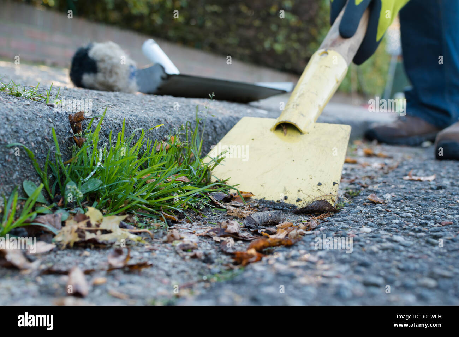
Give me the depth of the grass tuft located at x=132, y=172.
[A] 45.3 in
[B] 154.4 in
[C] 24.6 in
[D] 83.7 in
[C] 24.6 in
In this image, which is closer: the brown fallen leaf located at x=93, y=230 or the yellow metal scraper blade?
[A] the brown fallen leaf
[B] the yellow metal scraper blade
[A] the brown fallen leaf
What depth would a depth sensor at the camera report for the point at x=153, y=89?
[A] 59.8 in
[B] 94.9 in
[C] 37.6 in
[D] 150.7 in
[C] 37.6 in
Does the point at x=13, y=125 or the point at x=371, y=30 sit farther from the camera?
[A] the point at x=371, y=30
[B] the point at x=13, y=125
[A] the point at x=371, y=30
Tell me the distance from the viewpoint to the point at x=409, y=274.
[A] 12.3 in
[B] 19.8 in
[B] 19.8 in
How much is the distance from the grass tuft located at x=132, y=172 to the brown fallen leaf located at x=93, y=230?
[A] 6.8 in
[B] 1.8 in
[C] 13.2 in
[D] 3.5 in
[D] 3.5 in
